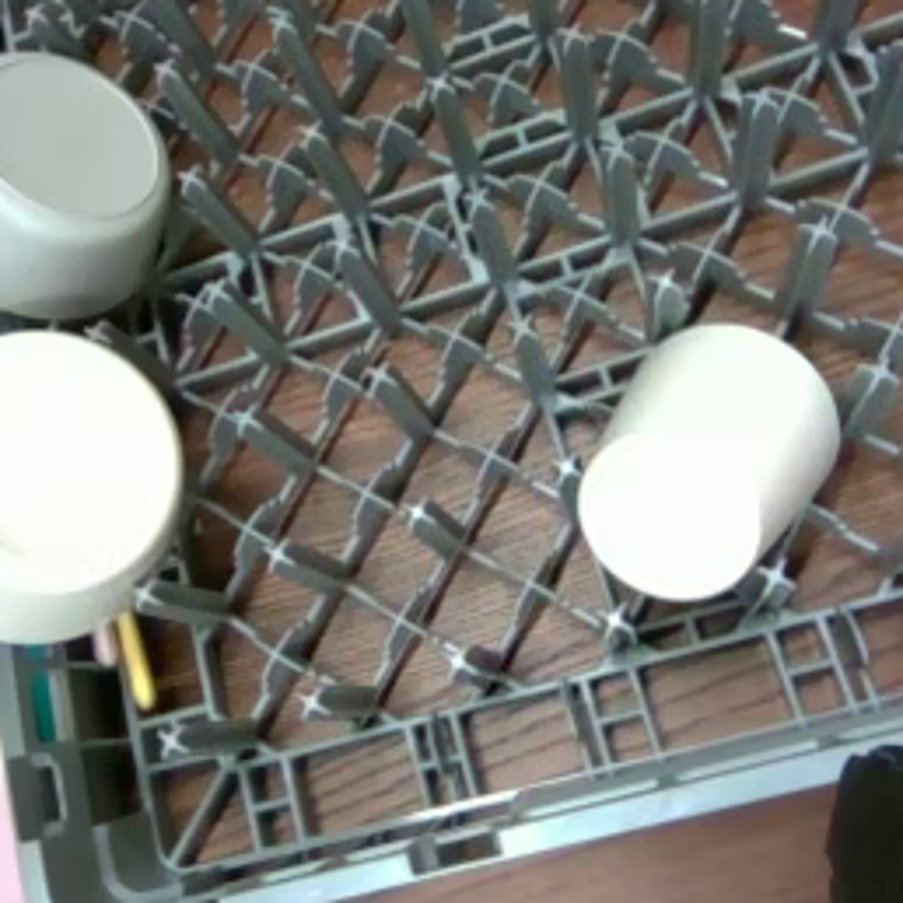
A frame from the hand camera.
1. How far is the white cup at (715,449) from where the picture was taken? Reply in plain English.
I'd estimate 34.2 cm.
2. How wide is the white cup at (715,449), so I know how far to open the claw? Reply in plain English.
Approximately 6.5 cm.
